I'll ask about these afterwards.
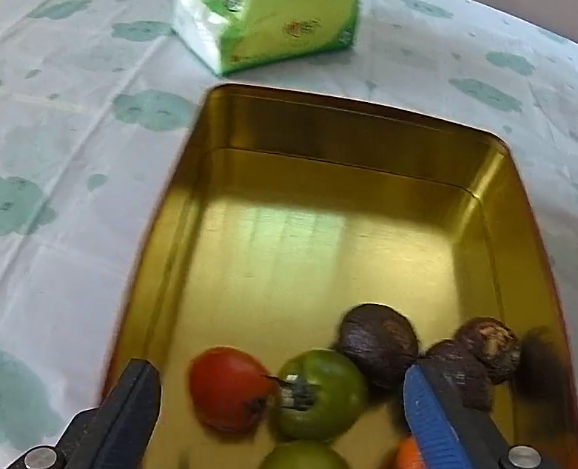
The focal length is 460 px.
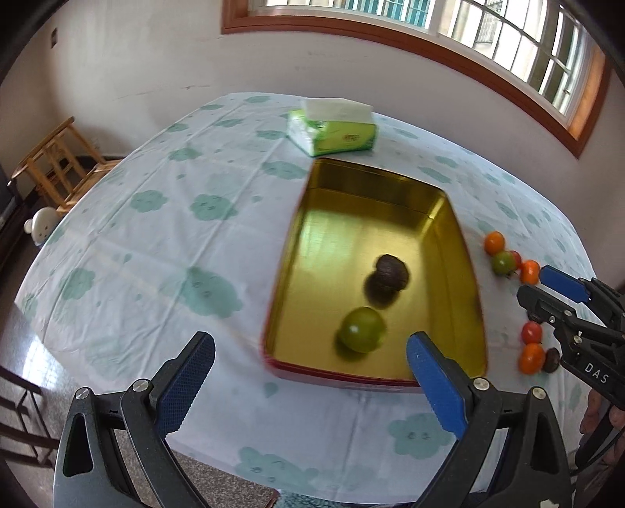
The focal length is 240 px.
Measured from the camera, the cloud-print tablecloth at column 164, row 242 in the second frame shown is 231 millimeters away.
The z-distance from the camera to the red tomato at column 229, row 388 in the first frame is 161 millimeters.
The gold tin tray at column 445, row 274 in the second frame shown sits 246 millimeters from the camera.
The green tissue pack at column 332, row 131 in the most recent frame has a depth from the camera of 331 millimeters.
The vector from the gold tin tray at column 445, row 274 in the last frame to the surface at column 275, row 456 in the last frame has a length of 249 millimeters.
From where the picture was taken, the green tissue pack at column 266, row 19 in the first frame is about 313 millimeters away.
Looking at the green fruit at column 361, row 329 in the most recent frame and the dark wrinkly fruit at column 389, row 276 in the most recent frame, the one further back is the dark wrinkly fruit.
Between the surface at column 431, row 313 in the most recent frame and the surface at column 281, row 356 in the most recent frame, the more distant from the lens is the surface at column 431, row 313 in the most recent frame.
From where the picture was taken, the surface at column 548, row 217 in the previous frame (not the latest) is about 282 millimeters away.
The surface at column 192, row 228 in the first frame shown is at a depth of 236 millimeters.
